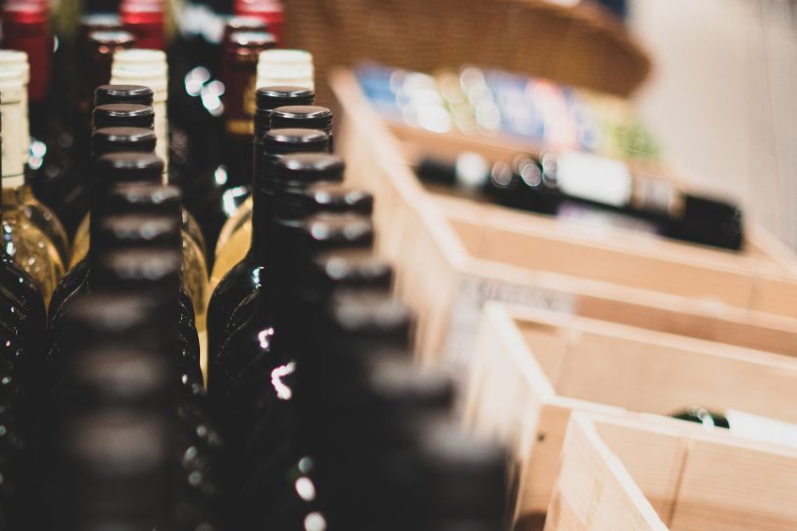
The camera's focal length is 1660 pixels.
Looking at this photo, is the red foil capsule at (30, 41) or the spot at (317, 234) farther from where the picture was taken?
The red foil capsule at (30, 41).
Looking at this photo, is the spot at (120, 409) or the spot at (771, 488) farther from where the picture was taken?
The spot at (771, 488).
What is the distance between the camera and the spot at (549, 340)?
95.6 centimeters.
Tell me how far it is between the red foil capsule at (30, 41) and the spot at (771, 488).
49.4 centimeters.
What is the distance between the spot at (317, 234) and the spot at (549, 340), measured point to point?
25.4 centimeters.
